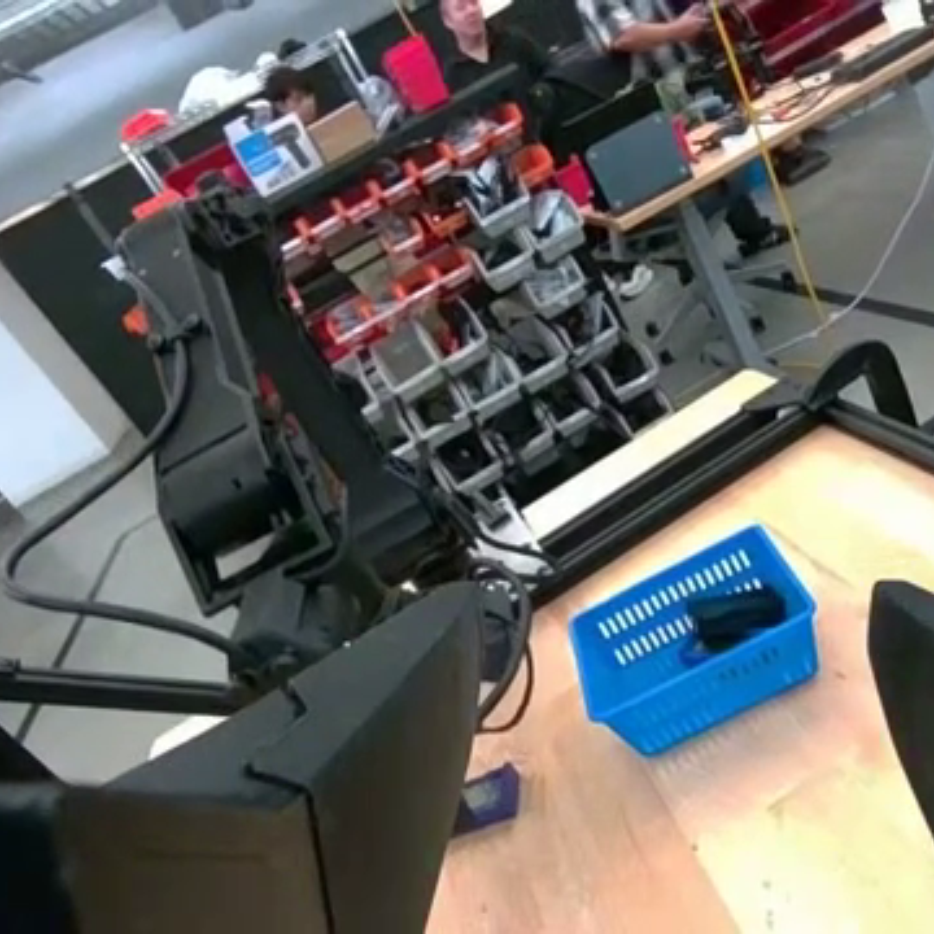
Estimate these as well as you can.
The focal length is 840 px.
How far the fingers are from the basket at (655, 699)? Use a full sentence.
The basket at (655, 699) is located 41 centimeters from the end effector's fingertips.
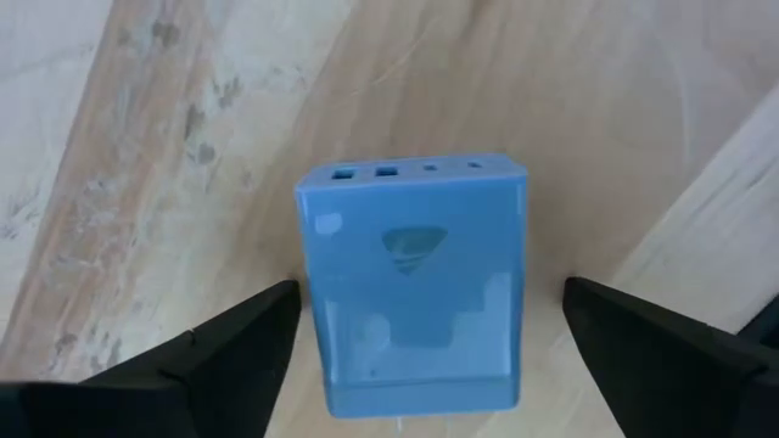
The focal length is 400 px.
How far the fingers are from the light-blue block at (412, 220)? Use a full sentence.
The light-blue block is located 4 centimeters from the end effector's fingertips.
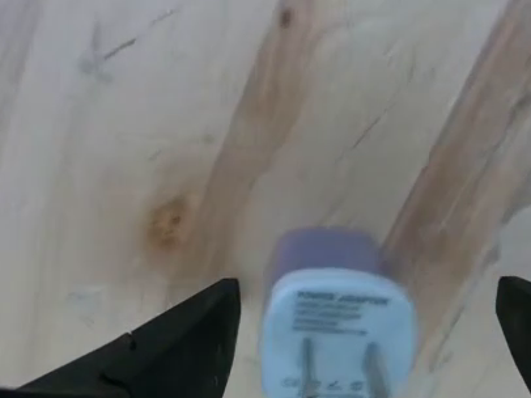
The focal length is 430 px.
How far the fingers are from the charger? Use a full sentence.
The charger is located 3 centimeters from the end effector's fingertips.
